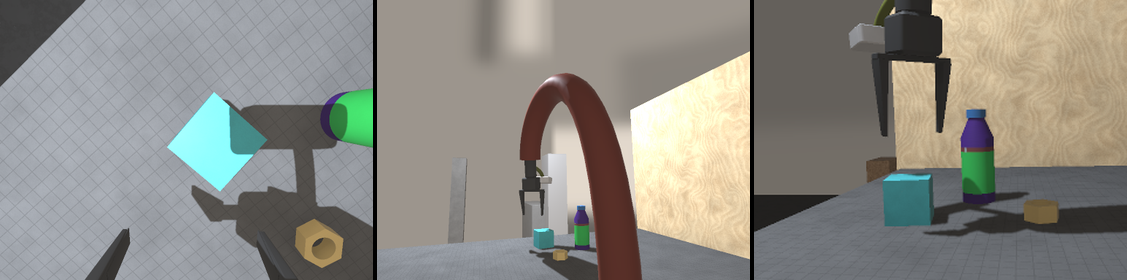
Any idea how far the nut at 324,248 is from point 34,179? 32.5 centimeters
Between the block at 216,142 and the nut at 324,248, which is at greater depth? the nut
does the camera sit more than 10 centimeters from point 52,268 yes
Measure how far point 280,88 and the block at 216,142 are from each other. 10.2 centimeters
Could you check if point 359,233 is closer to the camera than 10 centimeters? no
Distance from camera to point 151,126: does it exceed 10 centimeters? yes
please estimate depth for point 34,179 23.2 centimeters
